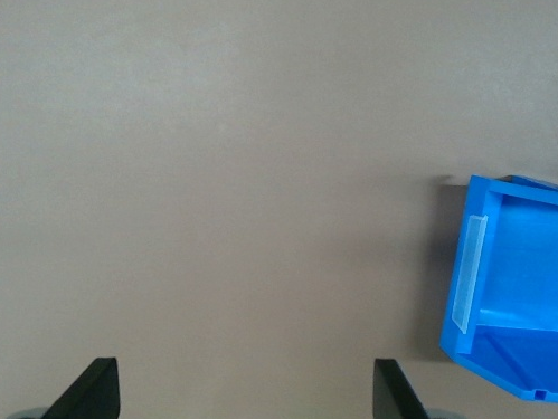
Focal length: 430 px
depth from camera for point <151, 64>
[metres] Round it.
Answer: 0.56
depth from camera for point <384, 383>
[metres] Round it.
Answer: 0.13
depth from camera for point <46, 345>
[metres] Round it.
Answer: 0.65
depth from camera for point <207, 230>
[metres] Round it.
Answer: 0.60
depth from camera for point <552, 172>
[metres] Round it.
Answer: 0.56
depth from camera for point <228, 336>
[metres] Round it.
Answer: 0.63
